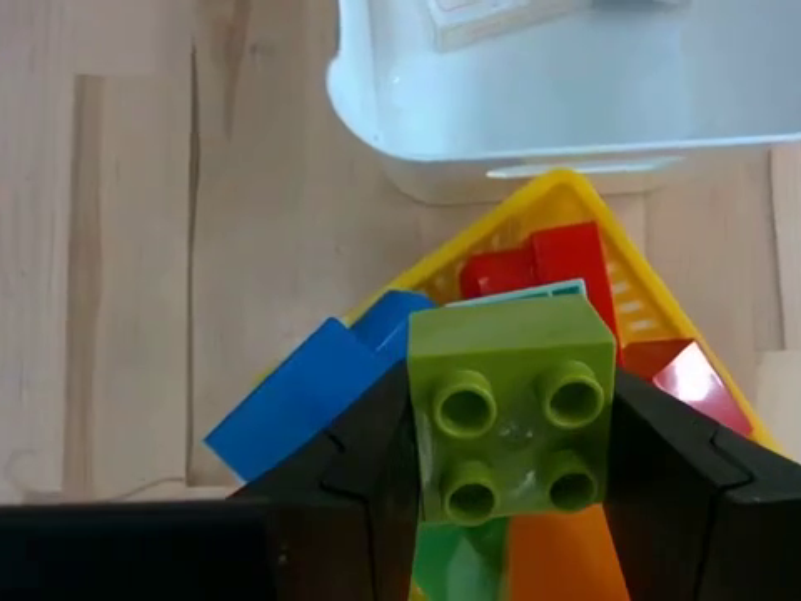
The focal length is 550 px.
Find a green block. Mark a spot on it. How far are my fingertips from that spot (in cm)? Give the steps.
Where the fingertips would meet: at (514, 389), depth ≈ 10.9 cm
Green block: at (511, 359), depth ≈ 8.2 cm
Forward = object depth − fingertip depth = 8.2 − 10.9 = -2.7 cm
Right of the fingertips ≈ -0.3 cm
Down from the fingertips ≈ -0.9 cm
Distance = √(forward² + right² + down²) = √((-2.7)² + (-0.3)² + (-0.9)²) = 2.9 cm
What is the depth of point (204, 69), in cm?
20.7
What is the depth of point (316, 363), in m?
0.119
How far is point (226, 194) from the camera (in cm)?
20.5
